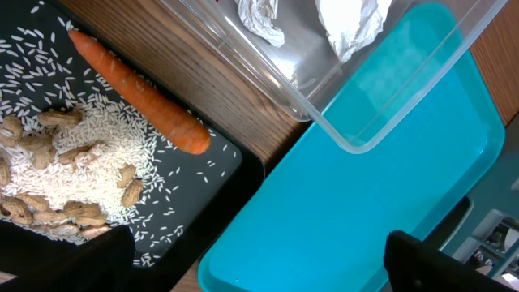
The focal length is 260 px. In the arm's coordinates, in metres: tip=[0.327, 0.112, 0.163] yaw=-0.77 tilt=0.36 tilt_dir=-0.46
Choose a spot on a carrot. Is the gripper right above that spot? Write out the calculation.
Carrot: pixel (168, 117)
Going straight down, the gripper lands at: (201, 131)
Error right in the picture ~ -0.026 m
Error up in the picture ~ 0.014 m
Picture right, in the arm's axes = (cos(yaw), sin(yaw)) = (cos(-0.77), sin(-0.77)) = (0.718, -0.696)
Picture up, in the arm's axes = (-sin(yaw), cos(yaw)) = (0.696, 0.718)
Move = error right * picture right + error up * picture up = -0.026 * (0.718, -0.696) + 0.014 * (0.696, 0.718) = (-0.009, 0.028) m
New position = tip + move = (0.327, 0.112) + (-0.009, 0.028) = (0.318, 0.140) m
Distance to move = sqrt((-0.009)**2 + 0.028**2) = 0.029 m
Lined up (within 0.02 m)? 0.029 >= 0.02, so no
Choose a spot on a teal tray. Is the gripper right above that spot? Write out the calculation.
Teal tray: pixel (302, 242)
Going straight down, the gripper lands at: (201, 131)
Error right in the picture ~ 0.121 m
Error up in the picture ~ -0.168 m
Picture right, in the arm's axes = (cos(yaw), sin(yaw)) = (cos(-0.77), sin(-0.77)) = (0.718, -0.696)
Picture up, in the arm's axes = (-sin(yaw), cos(yaw)) = (0.696, 0.718)
Move = error right * picture right + error up * picture up = 0.121 * (0.718, -0.696) + (-0.168) * (0.696, 0.718) = (-0.030, -0.205) m
New position = tip + move = (0.327, 0.112) + (-0.030, -0.205) = (0.297, -0.093) m
Distance to move = sqrt((-0.030)**2 + (-0.205)**2) = 0.207 m
Lined up (within 0.02 m)? 0.207 >= 0.02, so no
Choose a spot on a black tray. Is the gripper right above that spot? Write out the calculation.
Black tray: pixel (156, 278)
Going straight down, the gripper lands at: (201, 131)
Error right in the picture ~ -0.055 m
Error up in the picture ~ -0.157 m
Picture right, in the arm's axes = (cos(yaw), sin(yaw)) = (cos(-0.77), sin(-0.77)) = (0.718, -0.696)
Picture up, in the arm's axes = (-sin(yaw), cos(yaw)) = (0.696, 0.718)
Move = error right * picture right + error up * picture up = -0.055 * (0.718, -0.696) + (-0.157) * (0.696, 0.718) = (-0.149, -0.074) m
New position = tip + move = (0.327, 0.112) + (-0.149, -0.074) = (0.178, 0.038) m
Distance to move = sqrt((-0.149)**2 + (-0.074)**2) = 0.166 m
Lined up (within 0.02 m)? 0.166 >= 0.02, so no
